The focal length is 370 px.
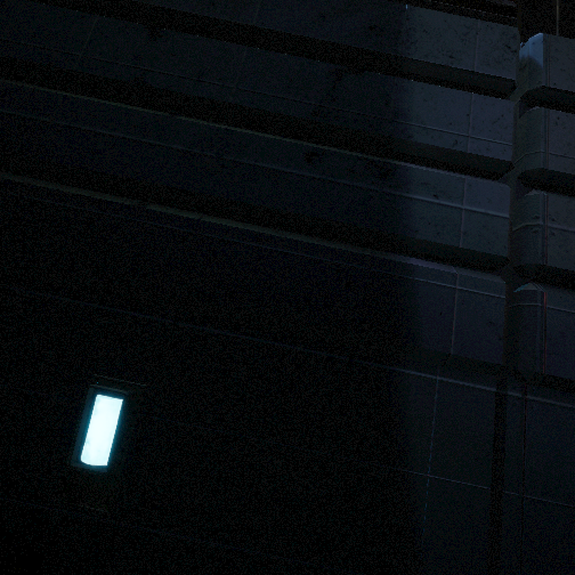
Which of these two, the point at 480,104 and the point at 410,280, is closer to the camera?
the point at 410,280

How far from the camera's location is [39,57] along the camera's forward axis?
335 cm

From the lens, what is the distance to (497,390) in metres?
3.25

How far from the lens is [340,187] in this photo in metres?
3.20

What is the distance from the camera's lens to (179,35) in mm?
3468

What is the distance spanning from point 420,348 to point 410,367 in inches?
10.1

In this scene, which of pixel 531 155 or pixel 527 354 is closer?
pixel 527 354

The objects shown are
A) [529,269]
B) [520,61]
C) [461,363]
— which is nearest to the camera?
[461,363]

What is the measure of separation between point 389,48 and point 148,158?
8.57 feet

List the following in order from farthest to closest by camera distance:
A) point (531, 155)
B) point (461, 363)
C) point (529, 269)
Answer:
1. point (531, 155)
2. point (529, 269)
3. point (461, 363)

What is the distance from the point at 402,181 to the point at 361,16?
6.24 ft

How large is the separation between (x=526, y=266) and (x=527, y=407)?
1200 mm

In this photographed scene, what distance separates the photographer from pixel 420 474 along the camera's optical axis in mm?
2959

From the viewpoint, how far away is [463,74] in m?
3.55

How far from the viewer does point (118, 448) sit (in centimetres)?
284

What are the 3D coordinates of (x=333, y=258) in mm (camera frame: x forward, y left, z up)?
(3067, -393, 252)

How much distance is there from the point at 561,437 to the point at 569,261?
4.83 feet

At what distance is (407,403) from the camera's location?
306 cm

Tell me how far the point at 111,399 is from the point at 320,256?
1.96 m

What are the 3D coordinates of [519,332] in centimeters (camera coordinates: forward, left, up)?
(309, -196, -37)

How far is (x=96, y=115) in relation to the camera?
3.25 metres

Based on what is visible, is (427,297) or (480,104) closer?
(427,297)

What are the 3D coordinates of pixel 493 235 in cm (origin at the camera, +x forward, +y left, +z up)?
(317, -181, 46)
